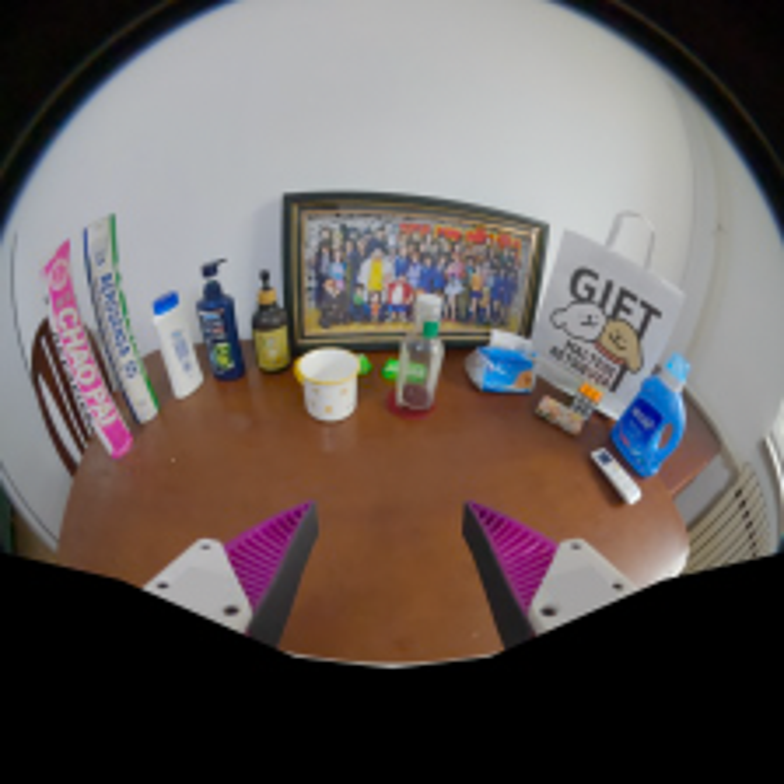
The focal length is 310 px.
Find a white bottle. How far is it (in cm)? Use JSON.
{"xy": [176, 348], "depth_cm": 44.5}
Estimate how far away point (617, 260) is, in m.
0.437
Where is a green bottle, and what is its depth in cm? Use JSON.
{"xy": [271, 323], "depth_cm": 51.6}
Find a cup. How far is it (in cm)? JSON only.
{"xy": [330, 383], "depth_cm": 44.0}
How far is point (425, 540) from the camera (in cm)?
35.0
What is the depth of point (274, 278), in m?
0.609
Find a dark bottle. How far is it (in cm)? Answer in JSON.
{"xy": [222, 330], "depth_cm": 48.0}
